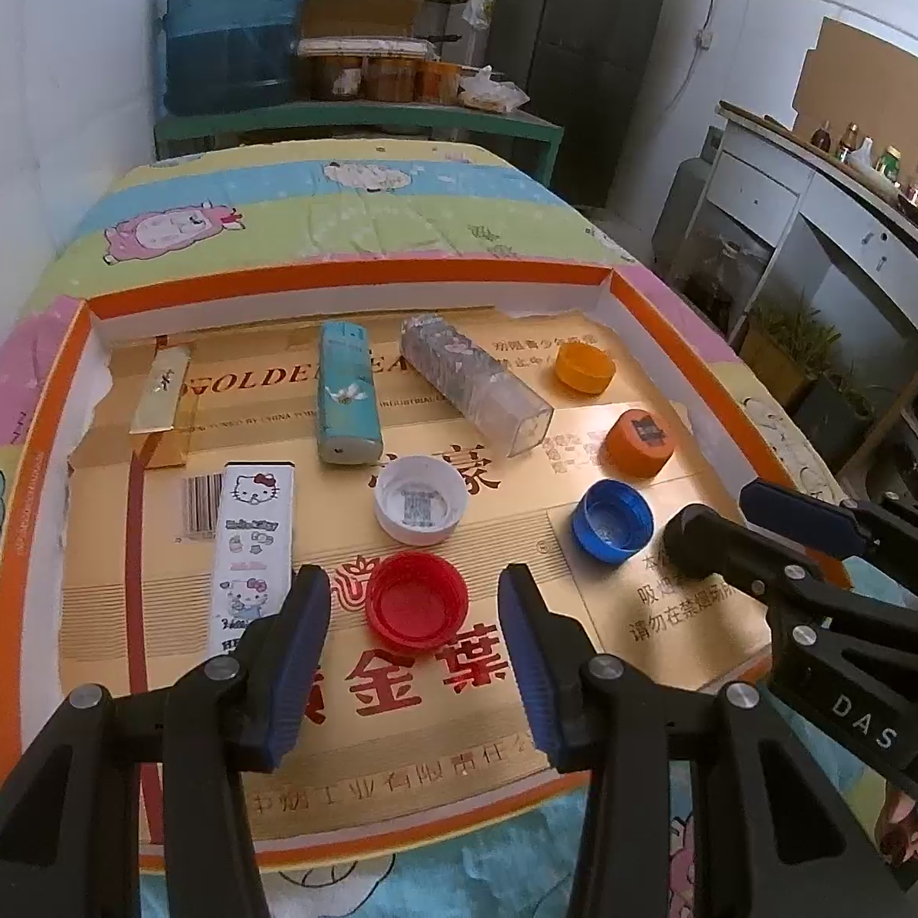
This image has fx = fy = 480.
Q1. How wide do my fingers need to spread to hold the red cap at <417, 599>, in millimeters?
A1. about 31 millimeters

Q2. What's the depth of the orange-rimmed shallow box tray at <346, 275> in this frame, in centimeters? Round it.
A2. about 22 centimeters

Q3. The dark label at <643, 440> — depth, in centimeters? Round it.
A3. about 19 centimeters

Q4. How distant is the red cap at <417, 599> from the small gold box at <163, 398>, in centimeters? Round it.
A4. about 12 centimeters

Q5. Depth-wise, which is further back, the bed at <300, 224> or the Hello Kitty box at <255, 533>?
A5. the bed

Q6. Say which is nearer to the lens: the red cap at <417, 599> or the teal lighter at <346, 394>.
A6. the red cap

